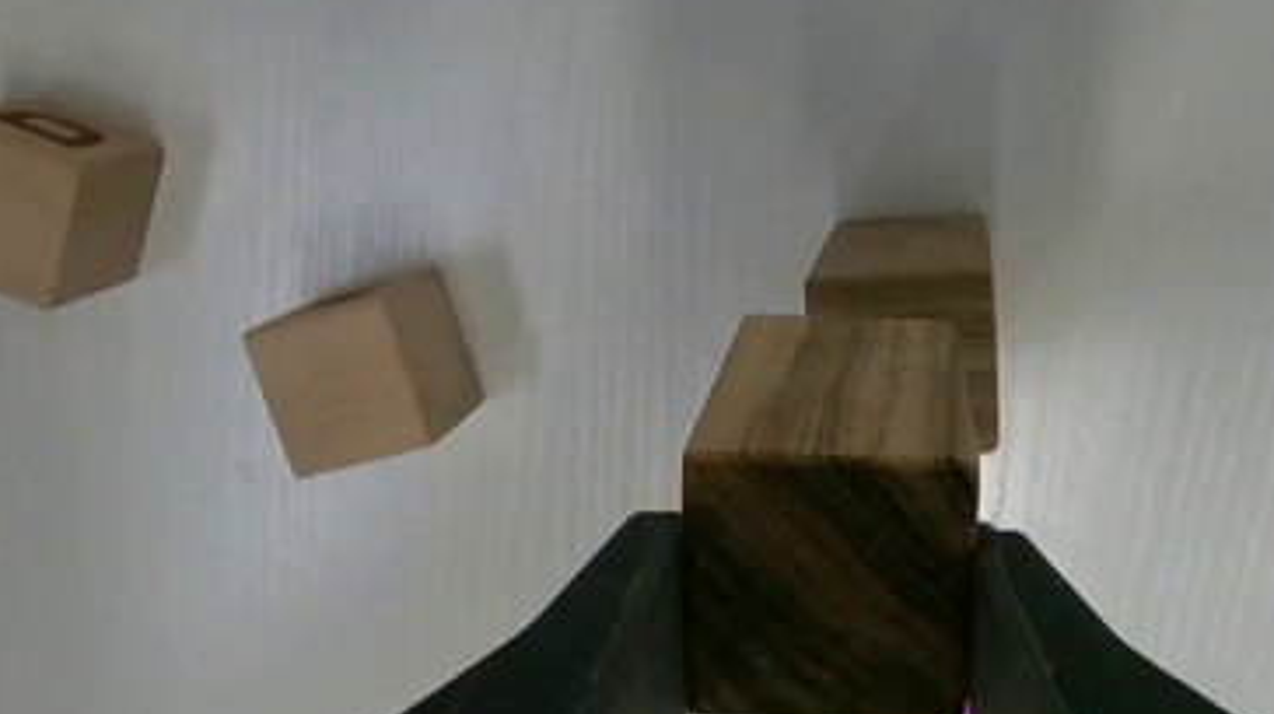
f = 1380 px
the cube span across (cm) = 4.0
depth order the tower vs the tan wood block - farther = tower
